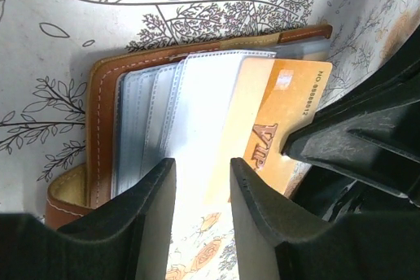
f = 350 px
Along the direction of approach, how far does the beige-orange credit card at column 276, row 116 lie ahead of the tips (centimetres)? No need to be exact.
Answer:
4 cm forward.
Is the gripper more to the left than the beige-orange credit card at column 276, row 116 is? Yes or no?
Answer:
Yes
